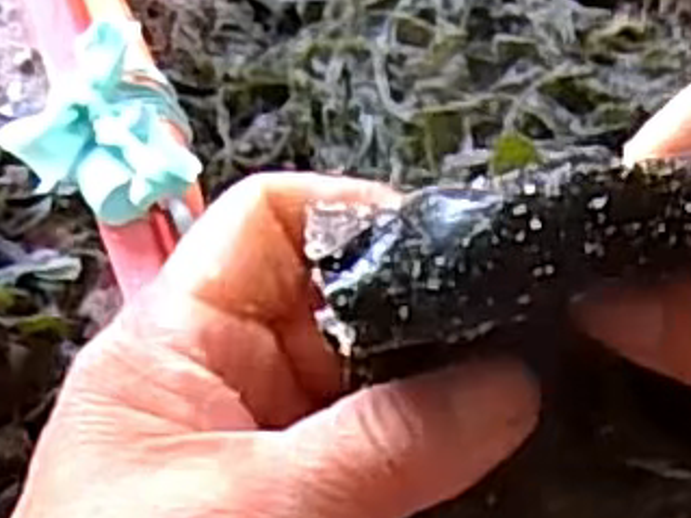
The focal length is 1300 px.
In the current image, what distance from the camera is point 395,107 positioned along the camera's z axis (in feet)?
1.780

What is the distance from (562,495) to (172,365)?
43.8cm

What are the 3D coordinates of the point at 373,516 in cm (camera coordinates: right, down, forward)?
(0.4, 3.9, 20.1)

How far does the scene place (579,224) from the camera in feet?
0.614

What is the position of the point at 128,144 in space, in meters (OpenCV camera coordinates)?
(-0.068, -0.036, 0.410)

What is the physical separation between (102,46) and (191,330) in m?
0.249

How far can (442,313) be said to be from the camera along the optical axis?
19.0 centimetres

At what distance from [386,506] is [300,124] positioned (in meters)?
0.371

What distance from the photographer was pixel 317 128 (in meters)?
0.549

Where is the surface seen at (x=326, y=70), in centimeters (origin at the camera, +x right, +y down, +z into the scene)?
(-0.8, -8.2, 56.4)

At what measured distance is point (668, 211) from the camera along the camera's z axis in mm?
186

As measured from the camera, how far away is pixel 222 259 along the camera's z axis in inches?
8.90

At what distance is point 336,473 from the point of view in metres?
0.199

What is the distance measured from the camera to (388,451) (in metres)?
0.202

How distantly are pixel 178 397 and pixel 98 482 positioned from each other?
1.9cm

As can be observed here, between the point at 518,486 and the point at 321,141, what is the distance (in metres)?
0.203

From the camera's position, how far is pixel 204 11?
615 millimetres
